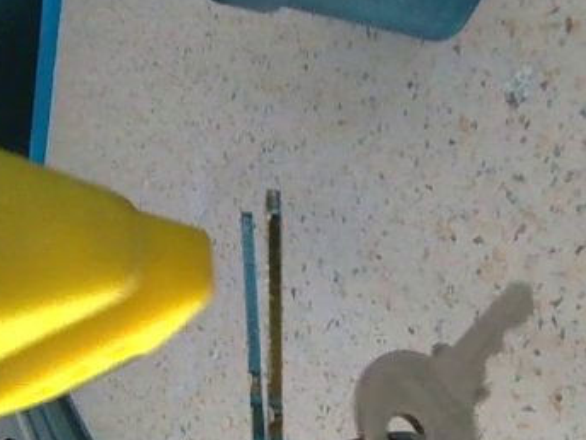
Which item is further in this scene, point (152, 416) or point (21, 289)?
point (152, 416)

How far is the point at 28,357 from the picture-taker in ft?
0.447

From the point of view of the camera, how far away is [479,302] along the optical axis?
0.186 m

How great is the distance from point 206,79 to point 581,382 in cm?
22.4

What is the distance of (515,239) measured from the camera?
6.98 inches

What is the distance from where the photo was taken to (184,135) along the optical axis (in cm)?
34.2

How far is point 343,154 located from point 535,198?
3.14 inches

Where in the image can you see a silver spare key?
[448, 403]

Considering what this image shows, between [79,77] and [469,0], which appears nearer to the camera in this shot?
[469,0]

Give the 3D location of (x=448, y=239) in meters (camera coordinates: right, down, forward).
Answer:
(0.045, 0.006, 0.196)

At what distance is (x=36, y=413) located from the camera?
58.2 cm

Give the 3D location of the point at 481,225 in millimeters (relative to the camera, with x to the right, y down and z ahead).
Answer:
(52, 2, 186)

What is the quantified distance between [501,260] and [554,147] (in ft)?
0.106

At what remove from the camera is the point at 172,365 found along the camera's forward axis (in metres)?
0.348

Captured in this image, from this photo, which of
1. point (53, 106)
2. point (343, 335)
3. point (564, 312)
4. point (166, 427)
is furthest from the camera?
point (53, 106)

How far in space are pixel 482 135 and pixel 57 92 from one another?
0.440 metres

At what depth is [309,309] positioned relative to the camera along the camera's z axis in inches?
9.84

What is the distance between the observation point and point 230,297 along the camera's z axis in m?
0.300
